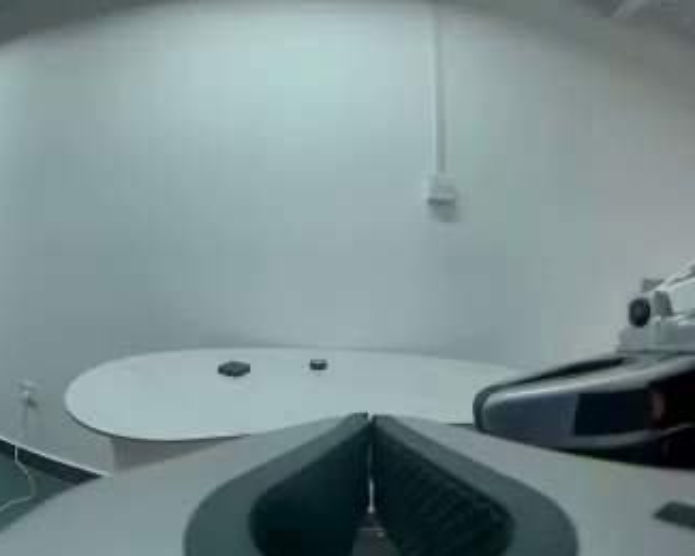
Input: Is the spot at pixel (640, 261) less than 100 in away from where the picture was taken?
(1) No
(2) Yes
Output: (2) Yes
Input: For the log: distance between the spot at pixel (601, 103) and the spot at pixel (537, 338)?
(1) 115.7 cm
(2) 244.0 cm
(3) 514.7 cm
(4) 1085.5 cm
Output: (1) 115.7 cm
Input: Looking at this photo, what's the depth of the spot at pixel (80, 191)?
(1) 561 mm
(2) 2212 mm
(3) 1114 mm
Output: (3) 1114 mm
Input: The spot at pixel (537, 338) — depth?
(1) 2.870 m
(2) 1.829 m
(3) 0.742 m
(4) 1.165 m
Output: (4) 1.165 m
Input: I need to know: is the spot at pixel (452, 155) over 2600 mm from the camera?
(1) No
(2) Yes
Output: (1) No
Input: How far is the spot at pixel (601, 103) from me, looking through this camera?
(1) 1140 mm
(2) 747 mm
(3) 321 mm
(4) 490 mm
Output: (1) 1140 mm
